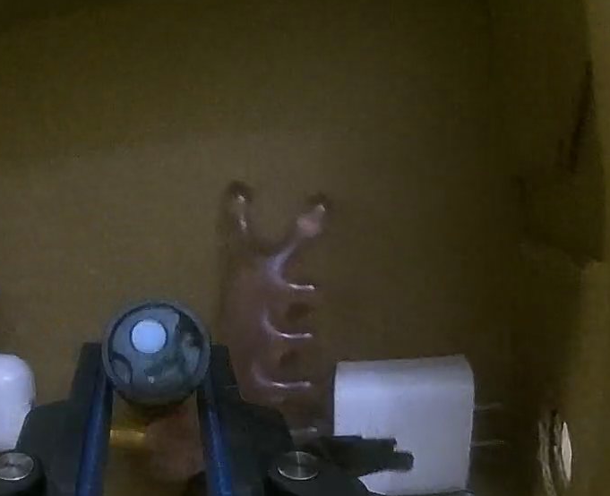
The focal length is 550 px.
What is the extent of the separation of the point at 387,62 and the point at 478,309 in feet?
0.27

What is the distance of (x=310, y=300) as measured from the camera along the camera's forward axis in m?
0.18

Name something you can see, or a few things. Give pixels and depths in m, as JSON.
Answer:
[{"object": "black flashlight", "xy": [156, 351], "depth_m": 0.103}]

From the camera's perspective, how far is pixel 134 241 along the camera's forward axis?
18.7 centimetres

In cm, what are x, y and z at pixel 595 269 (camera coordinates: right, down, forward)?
(6.2, 0.5, 10.5)

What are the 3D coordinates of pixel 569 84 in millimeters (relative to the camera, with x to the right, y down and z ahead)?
(59, -33, 107)

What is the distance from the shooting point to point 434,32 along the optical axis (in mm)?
167

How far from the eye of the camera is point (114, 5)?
179mm

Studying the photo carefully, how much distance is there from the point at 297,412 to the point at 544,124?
10.6 centimetres

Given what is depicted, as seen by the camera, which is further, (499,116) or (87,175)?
(87,175)

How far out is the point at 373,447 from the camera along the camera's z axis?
0.487 ft

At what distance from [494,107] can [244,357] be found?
111 millimetres

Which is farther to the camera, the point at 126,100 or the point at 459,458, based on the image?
the point at 126,100

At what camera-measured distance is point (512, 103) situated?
155 millimetres

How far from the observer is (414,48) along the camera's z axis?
0.17 metres

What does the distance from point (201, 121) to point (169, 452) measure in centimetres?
11.5

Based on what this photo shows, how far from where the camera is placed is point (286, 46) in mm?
174
